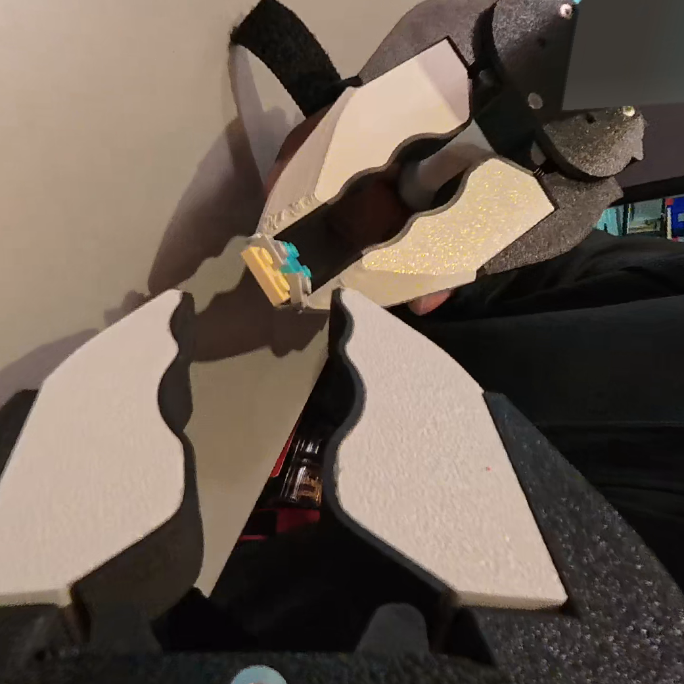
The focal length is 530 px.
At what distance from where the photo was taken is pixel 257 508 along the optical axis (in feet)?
0.90

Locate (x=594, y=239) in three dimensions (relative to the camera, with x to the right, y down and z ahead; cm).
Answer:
(18.7, -7.9, 43.7)

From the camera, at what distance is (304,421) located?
285mm

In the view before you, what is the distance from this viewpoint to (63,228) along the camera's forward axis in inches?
5.74

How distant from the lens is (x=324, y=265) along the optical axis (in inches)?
10.21

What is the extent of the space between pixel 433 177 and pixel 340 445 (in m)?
0.15

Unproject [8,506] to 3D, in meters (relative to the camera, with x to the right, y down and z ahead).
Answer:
(-0.045, 0.022, 0.065)

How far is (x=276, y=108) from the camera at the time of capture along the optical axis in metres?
0.24

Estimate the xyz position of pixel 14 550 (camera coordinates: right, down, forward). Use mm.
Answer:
(-41, 26, 61)

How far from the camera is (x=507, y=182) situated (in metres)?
0.18

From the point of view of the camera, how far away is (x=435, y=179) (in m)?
0.21

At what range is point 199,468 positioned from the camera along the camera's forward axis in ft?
0.63

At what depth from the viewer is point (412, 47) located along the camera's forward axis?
0.17 metres
